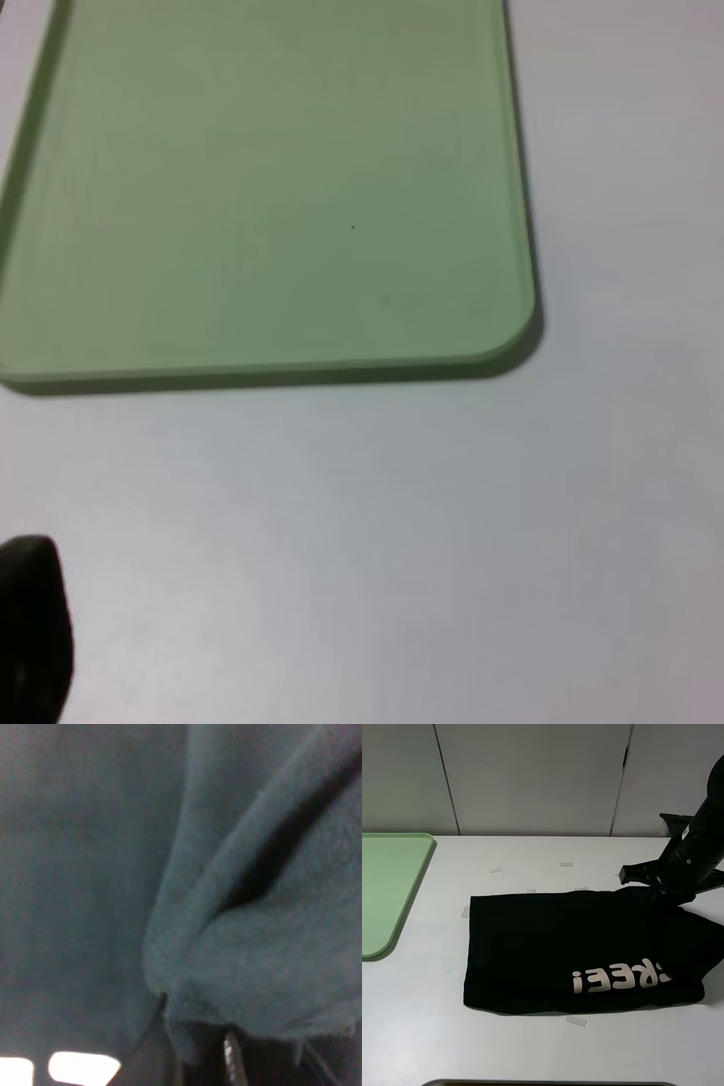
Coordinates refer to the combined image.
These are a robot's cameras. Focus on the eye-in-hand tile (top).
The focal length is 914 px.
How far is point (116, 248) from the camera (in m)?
0.439
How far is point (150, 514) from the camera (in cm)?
36.6
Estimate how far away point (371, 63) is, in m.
0.498
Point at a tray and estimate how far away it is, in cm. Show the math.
Pixel: (263, 181)
Edges: (1, 197), (527, 197)
Span in the image = 527 − 1 = 526 px
Physical span ≈ 25.7 cm
Distance from the camera = focal length × physical span / span in the image = 914 × 25.7 / 526 = 44.7 cm
